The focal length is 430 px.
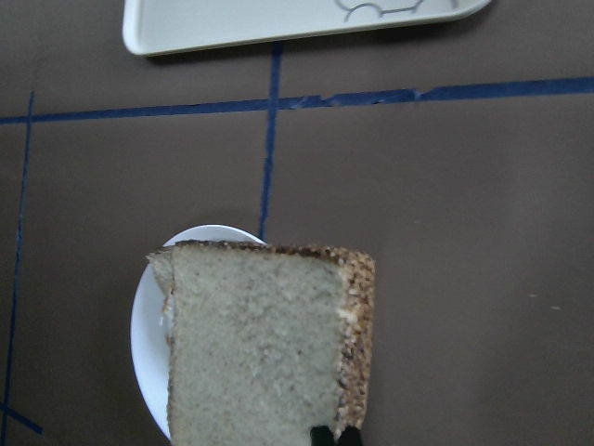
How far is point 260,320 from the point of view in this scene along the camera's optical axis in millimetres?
147

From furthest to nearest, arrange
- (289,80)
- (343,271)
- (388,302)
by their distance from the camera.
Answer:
(289,80) → (388,302) → (343,271)

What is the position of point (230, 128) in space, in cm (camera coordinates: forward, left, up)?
(40.6, 6.4, 8.8)

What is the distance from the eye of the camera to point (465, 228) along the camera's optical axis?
296mm

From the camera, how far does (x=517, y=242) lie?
27.9cm

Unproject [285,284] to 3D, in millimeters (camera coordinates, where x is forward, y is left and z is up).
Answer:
(143, 4, -21)

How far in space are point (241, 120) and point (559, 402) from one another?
32.6 cm

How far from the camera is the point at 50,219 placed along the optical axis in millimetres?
551

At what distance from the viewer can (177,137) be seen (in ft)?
1.446

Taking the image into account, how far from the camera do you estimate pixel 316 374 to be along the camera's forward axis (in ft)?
0.462

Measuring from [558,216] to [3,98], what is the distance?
72.2cm

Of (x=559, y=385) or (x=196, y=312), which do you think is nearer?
(x=196, y=312)

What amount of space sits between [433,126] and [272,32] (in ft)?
0.550

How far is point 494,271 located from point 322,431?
7.61 inches

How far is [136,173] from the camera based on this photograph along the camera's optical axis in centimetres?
47.1

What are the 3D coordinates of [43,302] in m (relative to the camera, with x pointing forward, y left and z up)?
(0.549, 0.327, -0.104)

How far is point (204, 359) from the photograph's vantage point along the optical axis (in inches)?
6.11

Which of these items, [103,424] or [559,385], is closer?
[559,385]

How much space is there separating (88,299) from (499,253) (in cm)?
44.2

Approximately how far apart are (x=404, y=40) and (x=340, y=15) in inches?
2.40

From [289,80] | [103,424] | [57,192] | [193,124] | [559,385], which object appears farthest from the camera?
[57,192]

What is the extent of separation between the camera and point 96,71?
0.517 m

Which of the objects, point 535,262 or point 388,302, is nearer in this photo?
point 535,262
